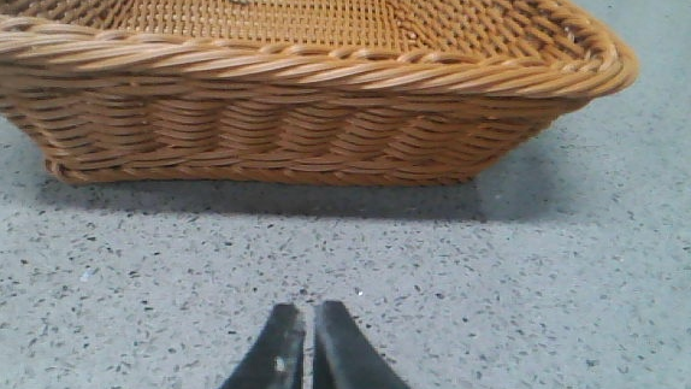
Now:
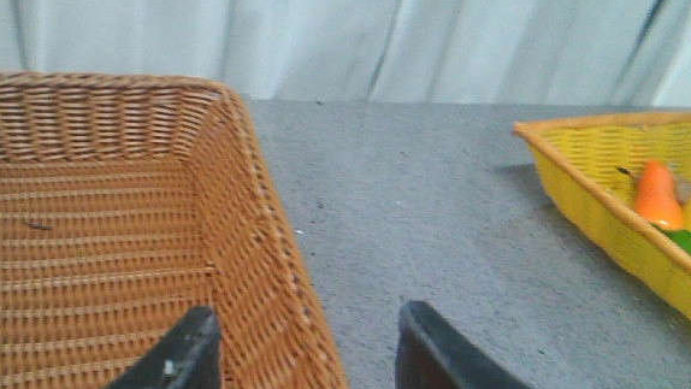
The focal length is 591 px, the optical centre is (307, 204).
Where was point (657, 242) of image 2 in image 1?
out of view
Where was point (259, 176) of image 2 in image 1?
out of view
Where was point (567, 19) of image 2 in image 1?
out of view
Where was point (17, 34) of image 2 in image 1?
out of view
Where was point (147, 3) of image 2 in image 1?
out of view
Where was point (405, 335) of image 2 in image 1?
on the gripper
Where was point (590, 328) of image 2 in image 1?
out of view
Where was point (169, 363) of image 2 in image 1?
on the gripper
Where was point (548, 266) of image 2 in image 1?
out of view
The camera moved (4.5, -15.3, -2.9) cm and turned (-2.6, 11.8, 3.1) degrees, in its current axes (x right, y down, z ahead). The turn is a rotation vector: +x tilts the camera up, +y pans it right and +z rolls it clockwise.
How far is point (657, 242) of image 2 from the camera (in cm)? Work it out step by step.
In image 1: out of view, so can't triangulate
Depth ≈ 40.3 cm
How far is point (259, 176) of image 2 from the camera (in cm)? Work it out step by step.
In image 1: out of view, so can't triangulate
Depth ≈ 37.8 cm
